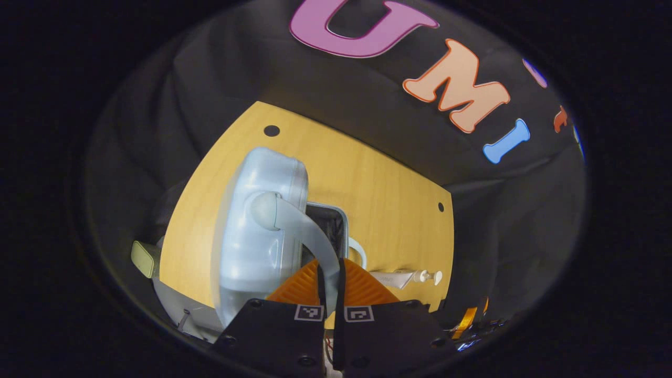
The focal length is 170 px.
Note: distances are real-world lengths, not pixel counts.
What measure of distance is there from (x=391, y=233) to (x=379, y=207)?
0.113 meters

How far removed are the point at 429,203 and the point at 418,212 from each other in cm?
11.8

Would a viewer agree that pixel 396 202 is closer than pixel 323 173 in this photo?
No

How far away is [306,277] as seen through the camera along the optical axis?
10.6 cm

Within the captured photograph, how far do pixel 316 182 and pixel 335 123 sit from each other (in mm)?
270

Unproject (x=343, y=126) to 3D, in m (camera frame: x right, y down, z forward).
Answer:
(0.029, -0.279, 0.580)

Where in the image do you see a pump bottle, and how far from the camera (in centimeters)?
(428, 275), 35.5 centimeters

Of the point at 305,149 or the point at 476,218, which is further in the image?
the point at 476,218

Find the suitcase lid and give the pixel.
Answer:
[257, 231]

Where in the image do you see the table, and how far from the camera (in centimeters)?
[378, 178], 62.1 centimeters

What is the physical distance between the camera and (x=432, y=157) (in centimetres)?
61.8

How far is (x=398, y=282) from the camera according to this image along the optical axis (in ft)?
1.062

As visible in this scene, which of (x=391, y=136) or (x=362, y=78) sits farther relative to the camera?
(x=391, y=136)

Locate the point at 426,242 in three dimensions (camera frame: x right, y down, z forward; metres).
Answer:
(0.378, 0.234, 0.604)

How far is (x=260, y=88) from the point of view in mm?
437

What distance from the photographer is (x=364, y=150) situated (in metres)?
0.653

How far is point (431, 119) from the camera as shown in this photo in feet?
1.446

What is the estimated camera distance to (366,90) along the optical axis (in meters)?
0.398

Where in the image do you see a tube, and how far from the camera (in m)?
(391, 278), 0.350 m

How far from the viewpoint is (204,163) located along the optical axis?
363 mm

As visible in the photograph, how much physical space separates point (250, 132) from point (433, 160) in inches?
28.91
